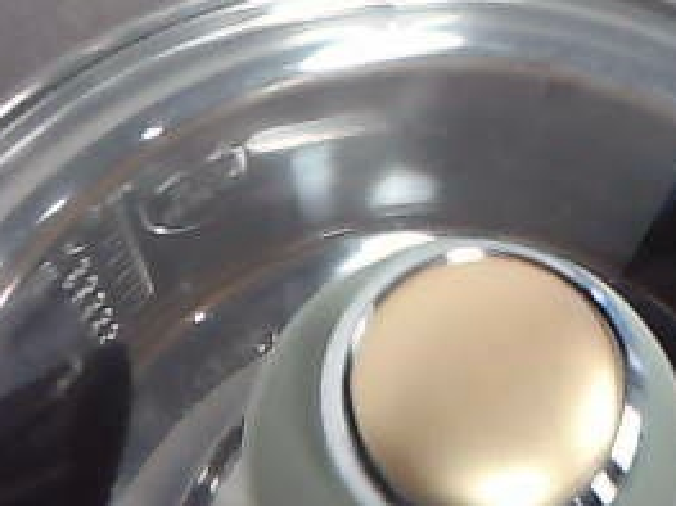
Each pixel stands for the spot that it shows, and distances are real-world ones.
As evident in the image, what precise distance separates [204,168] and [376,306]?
10.1 centimetres

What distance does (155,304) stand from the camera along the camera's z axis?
274mm

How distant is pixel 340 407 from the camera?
16.9cm

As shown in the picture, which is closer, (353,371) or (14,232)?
(353,371)

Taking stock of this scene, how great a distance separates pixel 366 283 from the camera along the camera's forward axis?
18.2cm

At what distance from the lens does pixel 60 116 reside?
0.250 meters

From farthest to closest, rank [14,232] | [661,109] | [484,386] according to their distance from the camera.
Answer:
[661,109] → [14,232] → [484,386]

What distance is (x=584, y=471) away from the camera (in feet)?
0.527

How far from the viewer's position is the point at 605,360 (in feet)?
0.550

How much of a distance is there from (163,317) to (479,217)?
80mm

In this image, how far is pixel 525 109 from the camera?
279mm

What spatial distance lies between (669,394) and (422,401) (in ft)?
0.140

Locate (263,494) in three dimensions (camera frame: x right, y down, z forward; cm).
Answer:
(-1.1, 3.7, 19.2)

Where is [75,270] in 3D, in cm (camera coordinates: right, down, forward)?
(-5.3, 0.3, 25.5)

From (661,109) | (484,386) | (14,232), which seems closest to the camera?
(484,386)

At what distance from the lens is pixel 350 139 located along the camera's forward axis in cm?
28.3

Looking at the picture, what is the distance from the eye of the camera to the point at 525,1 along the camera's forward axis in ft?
0.889

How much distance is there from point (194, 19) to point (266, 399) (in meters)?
0.103

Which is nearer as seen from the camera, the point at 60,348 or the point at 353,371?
the point at 353,371

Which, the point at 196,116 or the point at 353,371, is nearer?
the point at 353,371

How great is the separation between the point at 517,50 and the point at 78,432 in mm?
178

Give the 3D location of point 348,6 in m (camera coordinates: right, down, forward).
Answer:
(0.002, -0.058, 0.273)
